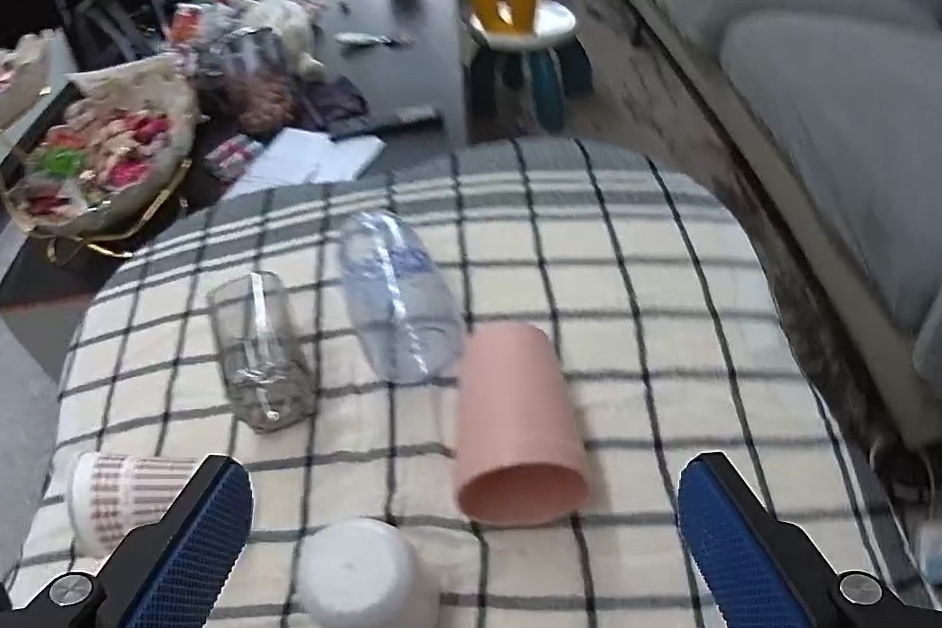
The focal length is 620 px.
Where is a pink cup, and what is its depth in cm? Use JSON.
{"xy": [518, 446], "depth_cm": 30.2}
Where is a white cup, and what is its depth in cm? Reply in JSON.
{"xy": [368, 590], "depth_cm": 26.8}
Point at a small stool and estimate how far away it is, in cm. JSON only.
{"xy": [557, 62], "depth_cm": 146.8}
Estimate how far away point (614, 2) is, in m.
2.055
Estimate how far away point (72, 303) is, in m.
0.682
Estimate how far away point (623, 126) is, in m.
1.469
